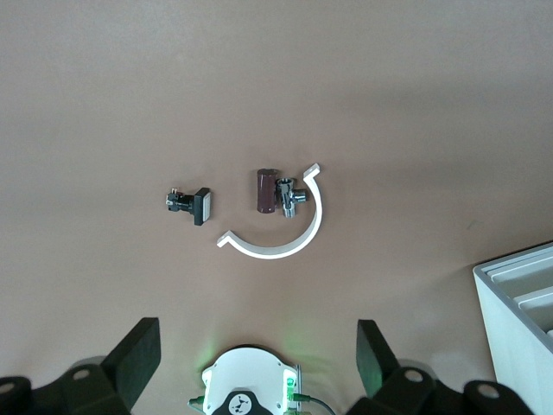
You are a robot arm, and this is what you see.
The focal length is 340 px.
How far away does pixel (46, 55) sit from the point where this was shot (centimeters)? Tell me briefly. The z-distance from the camera to pixel (46, 55) is 43.3 cm.
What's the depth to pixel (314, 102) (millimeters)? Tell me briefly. Seen from the camera, pixel (314, 102) lies at a depth of 454 mm.
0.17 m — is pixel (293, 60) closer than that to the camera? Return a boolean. False
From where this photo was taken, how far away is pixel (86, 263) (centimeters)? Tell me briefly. The estimated depth of pixel (86, 263) from the camera is 57.0 cm.
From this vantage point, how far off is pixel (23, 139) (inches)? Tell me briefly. The estimated depth of pixel (23, 139) from the camera is 18.9 in.
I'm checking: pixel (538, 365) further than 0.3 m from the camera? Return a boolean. True
